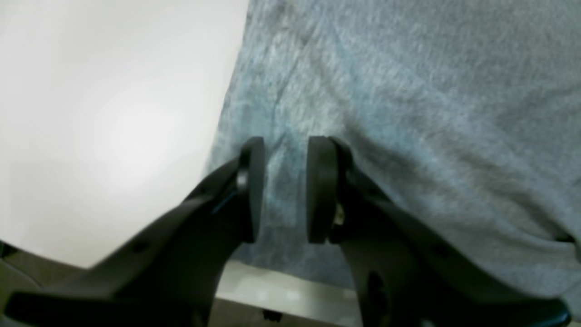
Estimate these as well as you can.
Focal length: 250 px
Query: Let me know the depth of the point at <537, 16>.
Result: around 19.9 centimeters
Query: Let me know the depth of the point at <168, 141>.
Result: around 16.0 centimeters
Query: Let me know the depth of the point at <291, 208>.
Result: around 17.2 centimeters
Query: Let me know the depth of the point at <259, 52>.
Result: around 16.3 centimeters
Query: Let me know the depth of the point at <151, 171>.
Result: around 16.0 centimeters
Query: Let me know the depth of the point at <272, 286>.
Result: around 18.1 centimeters
